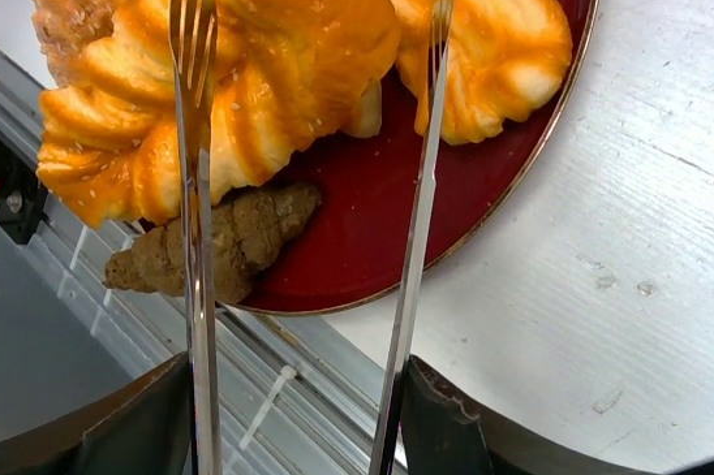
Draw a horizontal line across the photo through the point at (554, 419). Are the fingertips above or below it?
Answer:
Above.
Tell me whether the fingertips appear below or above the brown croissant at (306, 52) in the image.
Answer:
Below.
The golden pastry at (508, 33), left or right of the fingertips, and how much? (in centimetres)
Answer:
Right by 9 centimetres.
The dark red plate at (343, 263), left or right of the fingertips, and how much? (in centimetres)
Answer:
Right by 2 centimetres.
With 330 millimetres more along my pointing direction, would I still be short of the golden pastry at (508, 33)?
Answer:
No.
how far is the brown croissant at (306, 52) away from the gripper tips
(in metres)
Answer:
0.12 metres.
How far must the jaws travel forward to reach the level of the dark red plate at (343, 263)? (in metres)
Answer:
0.12 metres.
